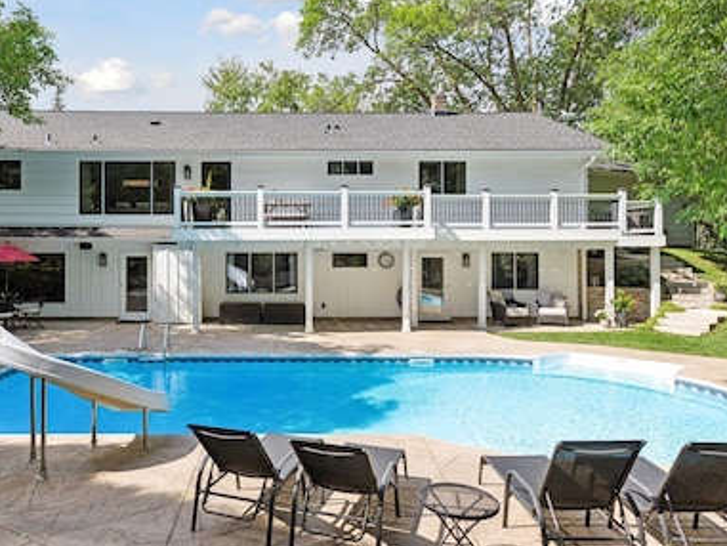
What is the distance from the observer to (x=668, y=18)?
13.5 m

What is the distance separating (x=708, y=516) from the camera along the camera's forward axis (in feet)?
20.7

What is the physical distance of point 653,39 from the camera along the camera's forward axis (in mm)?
15241

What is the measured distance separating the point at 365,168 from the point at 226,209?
4591 mm

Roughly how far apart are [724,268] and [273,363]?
17287 millimetres

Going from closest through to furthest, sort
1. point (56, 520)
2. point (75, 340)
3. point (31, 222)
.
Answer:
point (56, 520) < point (75, 340) < point (31, 222)

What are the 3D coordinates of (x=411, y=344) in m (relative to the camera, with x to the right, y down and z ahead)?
(1.08, 1.73, 15.79)

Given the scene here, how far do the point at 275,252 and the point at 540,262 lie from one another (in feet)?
27.1

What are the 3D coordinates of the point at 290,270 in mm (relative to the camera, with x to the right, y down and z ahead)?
(-2354, -109, 19737)

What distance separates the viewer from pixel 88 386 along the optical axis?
20.4 feet

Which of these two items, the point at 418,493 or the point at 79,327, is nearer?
the point at 418,493

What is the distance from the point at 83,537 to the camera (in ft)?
16.5

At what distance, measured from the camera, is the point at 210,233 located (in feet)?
53.9

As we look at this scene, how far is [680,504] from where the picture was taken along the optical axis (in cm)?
525

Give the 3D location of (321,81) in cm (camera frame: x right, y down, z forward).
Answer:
(-243, -1067, 3453)

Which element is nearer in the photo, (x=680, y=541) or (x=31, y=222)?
(x=680, y=541)

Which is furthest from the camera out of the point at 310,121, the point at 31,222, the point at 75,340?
the point at 310,121

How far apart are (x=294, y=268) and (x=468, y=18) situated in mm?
18670

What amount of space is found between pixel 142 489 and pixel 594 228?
1518 cm

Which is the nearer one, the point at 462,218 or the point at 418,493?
the point at 418,493

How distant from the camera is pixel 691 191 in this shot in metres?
10.6

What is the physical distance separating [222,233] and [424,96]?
2133 centimetres

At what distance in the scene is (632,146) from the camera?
1433 centimetres
